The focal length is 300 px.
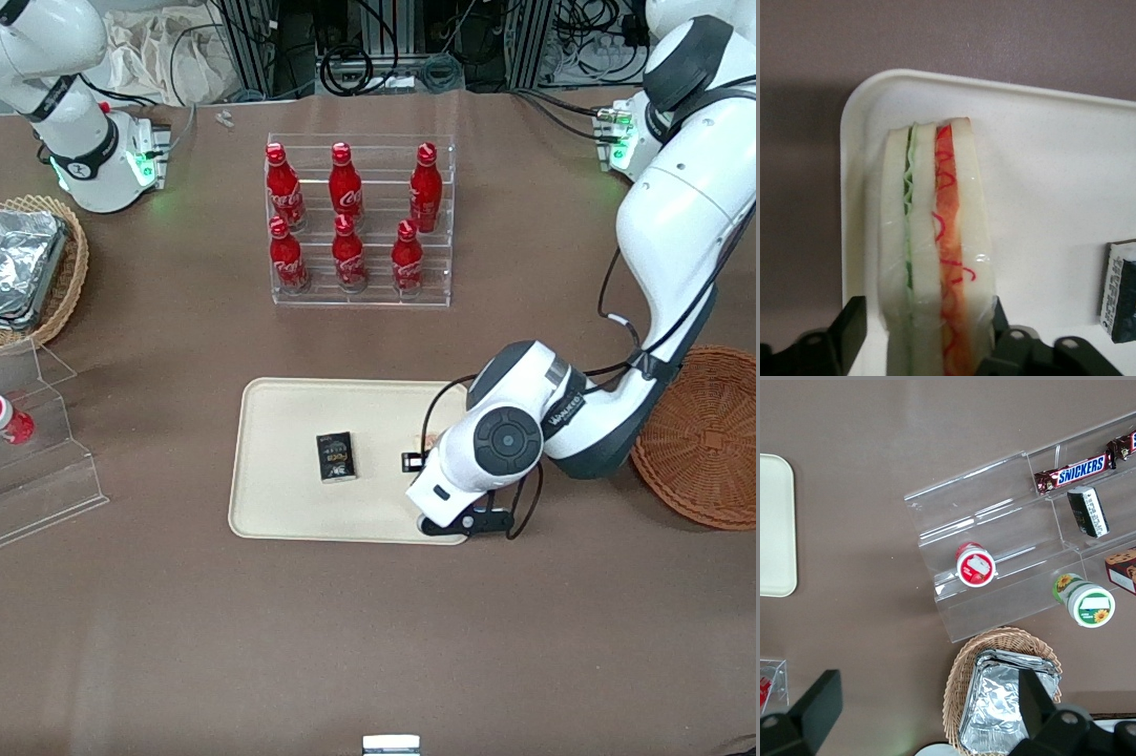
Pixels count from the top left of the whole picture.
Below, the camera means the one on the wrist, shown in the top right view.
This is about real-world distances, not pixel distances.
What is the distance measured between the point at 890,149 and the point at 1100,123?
0.446 feet

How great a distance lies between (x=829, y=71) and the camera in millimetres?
169

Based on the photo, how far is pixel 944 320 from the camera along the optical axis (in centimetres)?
11.8

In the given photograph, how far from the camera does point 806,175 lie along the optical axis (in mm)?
185

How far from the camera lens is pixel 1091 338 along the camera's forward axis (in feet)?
0.817

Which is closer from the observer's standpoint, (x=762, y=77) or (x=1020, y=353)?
(x=1020, y=353)

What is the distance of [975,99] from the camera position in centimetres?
18.0

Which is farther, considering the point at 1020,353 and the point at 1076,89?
the point at 1076,89

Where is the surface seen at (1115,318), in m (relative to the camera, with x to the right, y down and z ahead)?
(0.124, 0.096, 0.215)

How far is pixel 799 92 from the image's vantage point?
171mm

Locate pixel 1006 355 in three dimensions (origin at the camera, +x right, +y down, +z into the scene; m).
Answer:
(0.018, 0.053, 0.094)

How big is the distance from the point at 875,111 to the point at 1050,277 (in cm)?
16.9

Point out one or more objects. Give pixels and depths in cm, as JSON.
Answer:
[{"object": "sandwich", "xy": [924, 251], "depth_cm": 12.6}, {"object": "cream tray", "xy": [1051, 157], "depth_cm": 19.6}]

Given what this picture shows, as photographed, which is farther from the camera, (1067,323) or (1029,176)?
(1067,323)

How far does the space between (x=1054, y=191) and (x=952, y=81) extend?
9.9cm

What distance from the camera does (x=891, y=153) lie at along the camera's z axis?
15.4 cm

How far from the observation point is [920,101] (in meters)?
0.177

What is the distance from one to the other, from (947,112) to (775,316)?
7.05 inches
